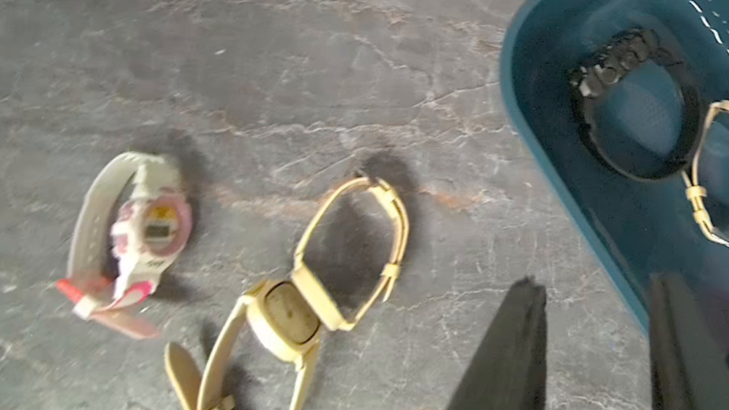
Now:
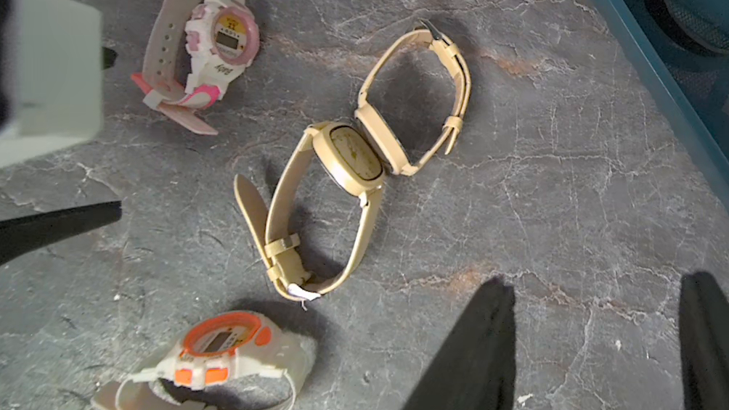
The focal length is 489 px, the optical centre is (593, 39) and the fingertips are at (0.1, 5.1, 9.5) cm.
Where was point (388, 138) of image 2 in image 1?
[323, 300]
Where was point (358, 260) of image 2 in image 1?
out of view
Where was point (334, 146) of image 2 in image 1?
[268, 311]
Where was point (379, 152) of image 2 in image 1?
[314, 313]
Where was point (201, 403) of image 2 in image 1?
out of view
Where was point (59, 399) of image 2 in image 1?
out of view
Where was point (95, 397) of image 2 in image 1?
out of view
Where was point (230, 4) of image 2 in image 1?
[159, 194]
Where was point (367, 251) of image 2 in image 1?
out of view
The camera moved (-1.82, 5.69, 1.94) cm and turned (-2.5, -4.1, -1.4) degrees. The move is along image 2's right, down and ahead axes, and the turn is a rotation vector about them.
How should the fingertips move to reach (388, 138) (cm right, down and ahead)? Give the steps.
Same point in image 1: (323, 300)
Lens distortion: small, but non-square pixels can throw off triangulation
Depth by eye ≈ 21.1 cm
Right of the camera ≈ -8.9 cm
Down from the camera ≈ 4.0 cm
Offset = (right, down, depth) - fingertips = (-8.9, 4.0, 21.1) - (0.1, 5.1, 9.5) = (-9.0, -1.1, 11.6) cm
If I closed now, would that point be between the fingertips? no
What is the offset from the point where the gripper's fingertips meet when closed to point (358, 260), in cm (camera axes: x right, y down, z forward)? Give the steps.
Same point in image 1: out of view, so can't triangulate
Depth by eye ≈ 22.3 cm
Right of the camera ≈ -10.8 cm
Down from the camera ≈ 9.4 cm
Offset = (right, down, depth) - fingertips = (-10.8, 9.4, 22.3) - (0.1, 5.1, 9.5) = (-10.9, 4.3, 12.8) cm
If I closed now, would that point be between the fingertips? no
